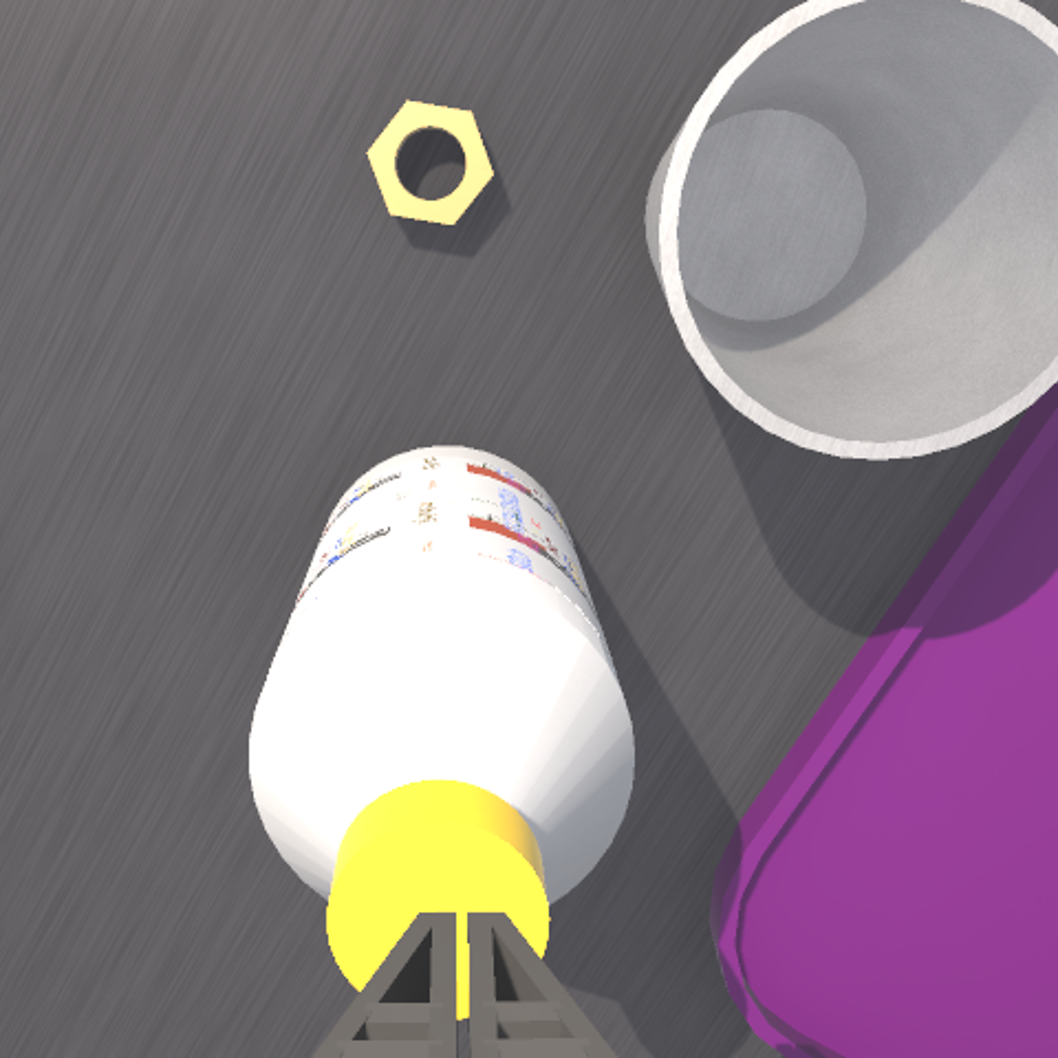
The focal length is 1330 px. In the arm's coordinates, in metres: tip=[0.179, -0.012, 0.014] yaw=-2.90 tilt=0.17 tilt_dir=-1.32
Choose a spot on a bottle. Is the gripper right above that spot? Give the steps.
Bottle: pixel (441, 710)
Going straight down, the gripper lands at: (459, 621)
Gap right in the image ≈ -0.003 m
Gap up in the image ≈ -0.009 m
Image right, in the arm's axes = (cos(yaw), sin(yaw)) = (cos(-2.90), sin(-2.90)) = (-0.971, -0.239)
Image up, in the arm's axes = (-sin(yaw), cos(yaw)) = (0.239, -0.971)
Move = gap right · image right + gap up · image up = -0.003 · (-0.971, -0.239) + (-0.009) · (0.239, -0.971) = (0.001, 0.009) m
Target = tip + move = (0.179, -0.012) + (0.001, 0.009) = (0.180, -0.003) m
Distance to move = √(0.001² + 0.009²) = 0.009 m
Lined up (within 0.02 m)? 0.009 < 0.02, so yes
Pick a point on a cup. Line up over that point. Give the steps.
Cup: pixel (893, 221)
Going straight down, the gripper lands at: (459, 621)
Gap right in the image ≈ 0.100 m
Gap up in the image ≈ 0.060 m
Image right, in the arm's axes = (cos(yaw), sin(yaw)) = (cos(-2.90), sin(-2.90)) = (-0.971, -0.239)
Image up, in the arm's axes = (-sin(yaw), cos(yaw)) = (0.239, -0.971)
Move = gap right · image right + gap up · image up = 0.100 · (-0.971, -0.239) + 0.060 · (0.239, -0.971) = (-0.083, -0.082) m
Target = tip + move = (0.179, -0.012) + (-0.083, -0.082) = (0.096, -0.094) m
Distance to move = √((-0.083)² + (-0.082)²) = 0.117 m
Lined up to begin with (within 0.02 m)? 0.117 ≥ 0.02, so no
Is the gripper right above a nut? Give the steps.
Nut: pixel (391, 148)
Going straight down, the gripper lands at: (459, 621)
Gap right in the image ≈ -0.015 m
Gap up in the image ≈ 0.077 m
Image right, in the arm's axes = (cos(yaw), sin(yaw)) = (cos(-2.90), sin(-2.90)) = (-0.971, -0.239)
Image up, in the arm's axes = (-sin(yaw), cos(yaw)) = (0.239, -0.971)
Move = gap right · image right + gap up · image up = -0.015 · (-0.971, -0.239) + 0.077 · (0.239, -0.971) = (0.033, -0.071) m
Target = tip + move = (0.179, -0.012) + (0.033, -0.071) = (0.212, -0.083) m
Distance to move = √(0.033² + (-0.071)²) = 0.078 m
Lined up (within 0.02 m)? 0.078 ≥ 0.02, so no
